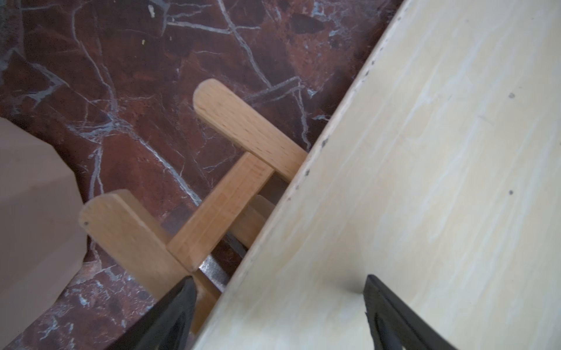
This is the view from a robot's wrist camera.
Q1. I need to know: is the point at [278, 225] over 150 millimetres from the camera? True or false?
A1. False.

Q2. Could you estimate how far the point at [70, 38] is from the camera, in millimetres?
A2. Approximately 150 millimetres.

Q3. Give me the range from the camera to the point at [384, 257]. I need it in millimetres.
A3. About 102 millimetres.

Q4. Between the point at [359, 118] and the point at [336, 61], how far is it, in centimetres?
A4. Best guess: 8.5 centimetres.

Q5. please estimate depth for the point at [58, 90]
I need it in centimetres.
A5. About 15.2 centimetres from the camera.

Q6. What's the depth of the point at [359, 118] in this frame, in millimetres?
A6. It's about 104 millimetres away.

